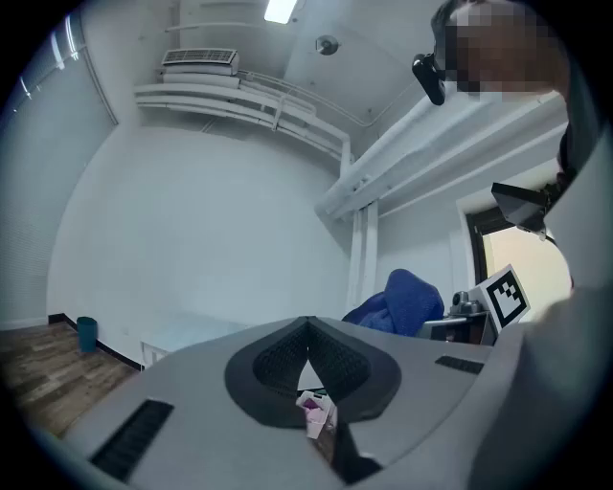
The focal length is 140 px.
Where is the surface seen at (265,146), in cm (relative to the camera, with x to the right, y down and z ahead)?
(-49.6, -122.8, 155.3)

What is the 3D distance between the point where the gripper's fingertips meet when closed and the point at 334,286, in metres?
1.49

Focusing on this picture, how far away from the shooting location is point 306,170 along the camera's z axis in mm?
1704

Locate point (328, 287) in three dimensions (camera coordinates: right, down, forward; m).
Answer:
(0.233, 0.442, 1.485)

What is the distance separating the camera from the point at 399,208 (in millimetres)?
1143

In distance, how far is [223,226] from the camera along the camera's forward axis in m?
1.21

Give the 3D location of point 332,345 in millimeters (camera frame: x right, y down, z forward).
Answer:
(16, 58, 74)

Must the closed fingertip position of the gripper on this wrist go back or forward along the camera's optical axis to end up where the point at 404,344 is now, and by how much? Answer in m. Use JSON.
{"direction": "back", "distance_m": 0.054}

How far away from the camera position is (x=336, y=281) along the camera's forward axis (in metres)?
1.54

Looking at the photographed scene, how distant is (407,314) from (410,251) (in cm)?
109.7

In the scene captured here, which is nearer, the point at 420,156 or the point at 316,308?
the point at 420,156

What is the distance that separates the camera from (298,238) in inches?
57.83

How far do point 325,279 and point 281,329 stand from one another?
1.45m

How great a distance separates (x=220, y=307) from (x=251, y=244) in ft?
2.02

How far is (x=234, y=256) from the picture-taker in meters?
1.20

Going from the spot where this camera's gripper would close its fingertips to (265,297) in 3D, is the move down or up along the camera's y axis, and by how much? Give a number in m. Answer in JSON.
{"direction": "down", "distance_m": 0.406}

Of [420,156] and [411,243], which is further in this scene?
[411,243]

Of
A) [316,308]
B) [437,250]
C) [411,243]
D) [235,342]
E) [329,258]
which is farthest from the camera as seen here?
[329,258]

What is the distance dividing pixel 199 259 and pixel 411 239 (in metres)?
1.75

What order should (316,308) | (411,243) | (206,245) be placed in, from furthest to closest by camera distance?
(316,308), (206,245), (411,243)

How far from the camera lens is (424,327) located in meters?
0.13

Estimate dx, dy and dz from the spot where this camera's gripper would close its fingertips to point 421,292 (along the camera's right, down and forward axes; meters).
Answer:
(0.144, 0.008, 0.045)

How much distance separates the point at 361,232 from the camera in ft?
4.29

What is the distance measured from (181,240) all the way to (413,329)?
1514 mm

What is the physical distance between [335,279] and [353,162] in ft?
4.41

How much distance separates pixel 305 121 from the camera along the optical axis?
1.26 m

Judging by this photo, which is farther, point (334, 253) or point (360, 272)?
point (334, 253)
